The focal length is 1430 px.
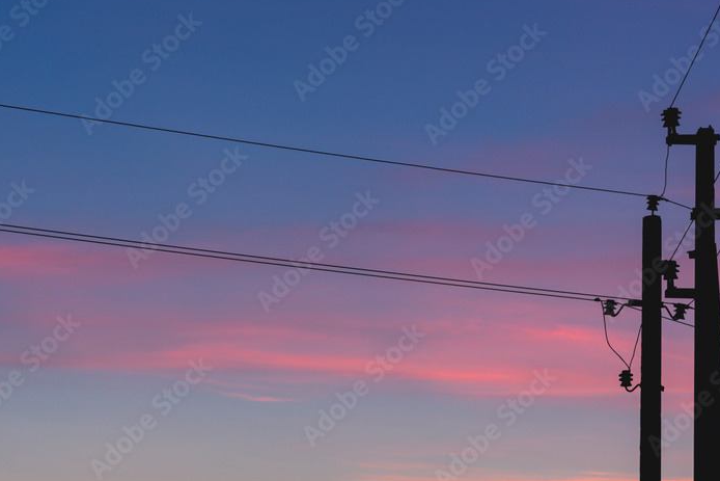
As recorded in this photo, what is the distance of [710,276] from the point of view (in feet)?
78.1

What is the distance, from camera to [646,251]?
2616 centimetres

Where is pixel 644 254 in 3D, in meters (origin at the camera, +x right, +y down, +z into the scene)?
(5.27, 0.25, 26.21)

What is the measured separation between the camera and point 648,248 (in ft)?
85.8

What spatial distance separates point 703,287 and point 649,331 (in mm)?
2350

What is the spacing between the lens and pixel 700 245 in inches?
944

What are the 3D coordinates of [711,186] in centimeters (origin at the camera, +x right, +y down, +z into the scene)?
(607, -93, 2445)

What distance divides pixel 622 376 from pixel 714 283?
3.55 m

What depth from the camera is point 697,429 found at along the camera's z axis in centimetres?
2326

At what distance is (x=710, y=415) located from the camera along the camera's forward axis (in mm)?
23143

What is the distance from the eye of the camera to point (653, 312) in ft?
85.1

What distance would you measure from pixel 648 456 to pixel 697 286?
138 inches

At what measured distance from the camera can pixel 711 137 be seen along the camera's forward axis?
2466 cm

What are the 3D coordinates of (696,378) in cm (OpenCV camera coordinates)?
(558, 229, 2345)

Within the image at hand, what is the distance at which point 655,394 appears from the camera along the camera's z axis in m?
25.7
